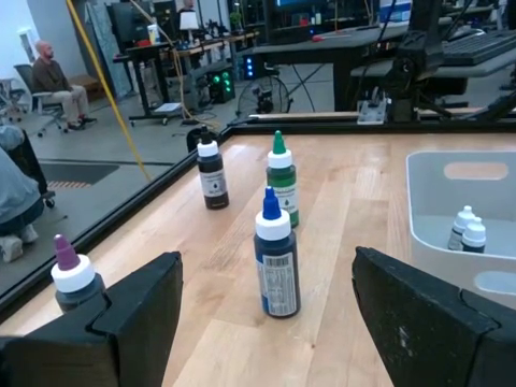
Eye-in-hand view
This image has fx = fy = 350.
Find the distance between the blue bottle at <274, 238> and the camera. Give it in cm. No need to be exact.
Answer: ~27 centimetres
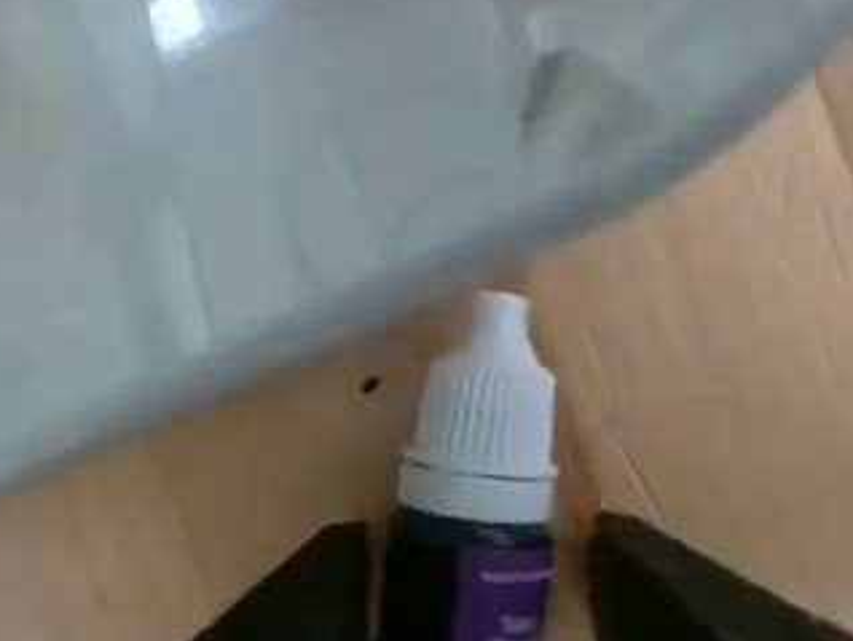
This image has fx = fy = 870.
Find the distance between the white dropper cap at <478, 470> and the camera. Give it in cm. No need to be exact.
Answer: ~10 centimetres
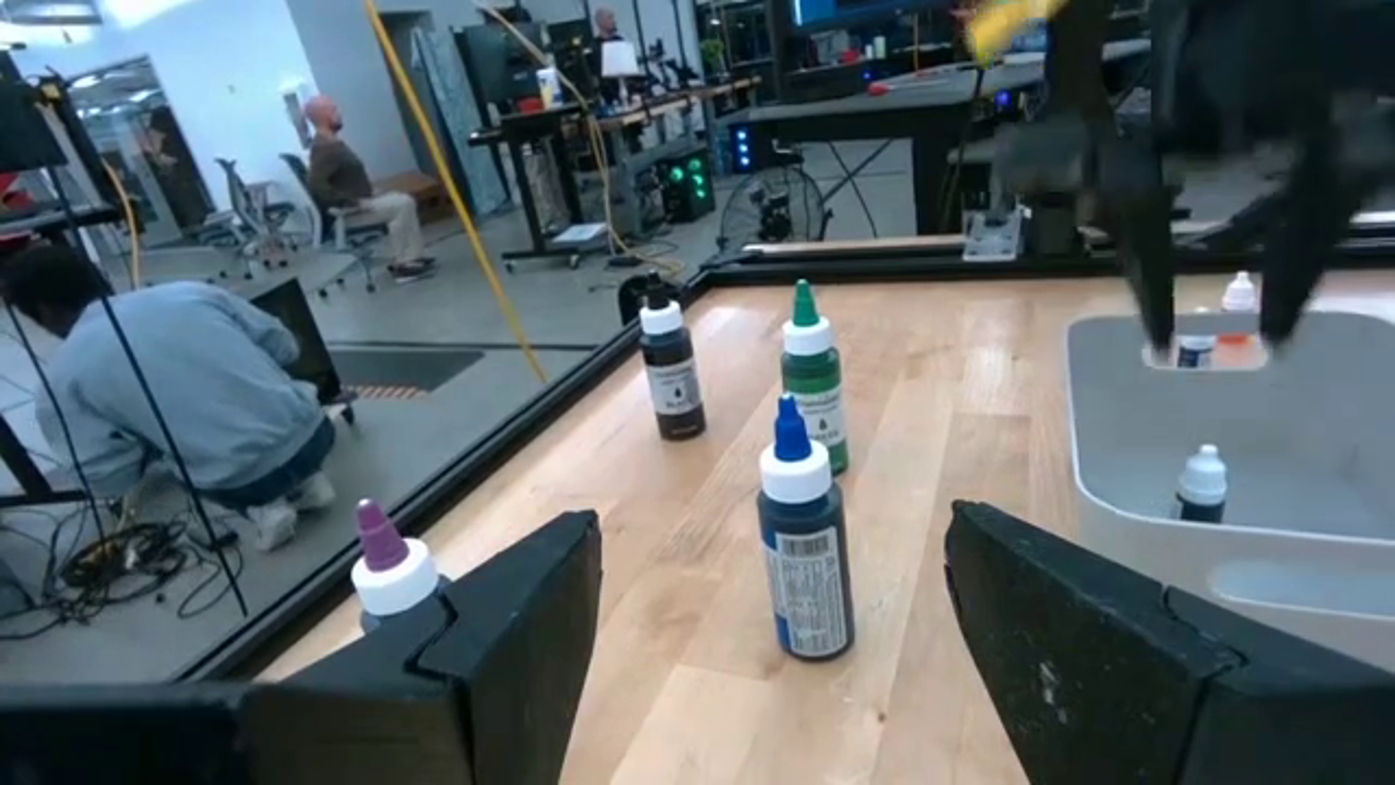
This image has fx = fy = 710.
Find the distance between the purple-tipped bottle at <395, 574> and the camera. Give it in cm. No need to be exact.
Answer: ~25 centimetres
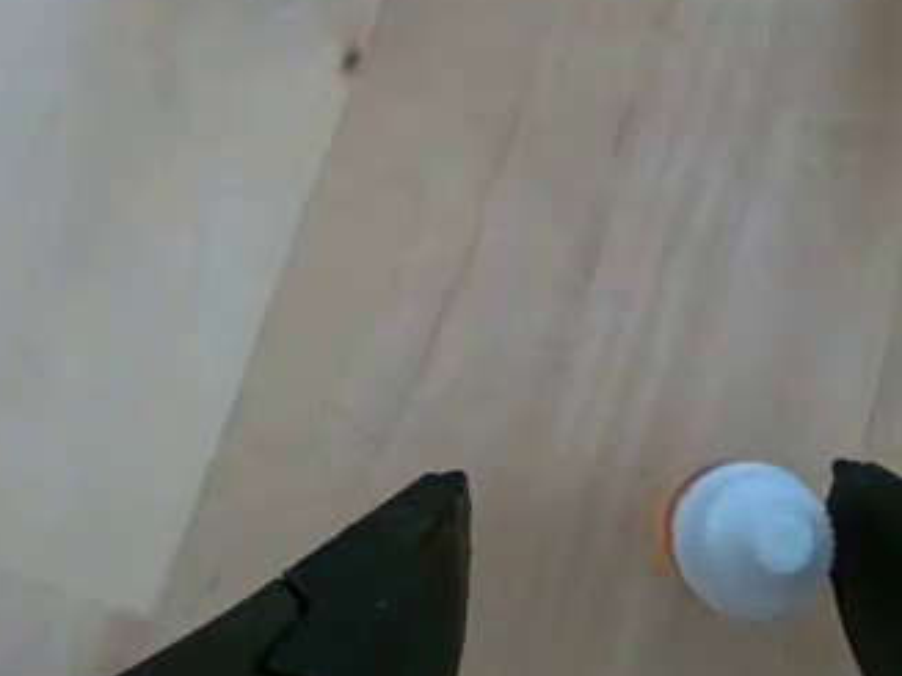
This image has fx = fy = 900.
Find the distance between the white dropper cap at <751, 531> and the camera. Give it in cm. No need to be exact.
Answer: ~10 centimetres
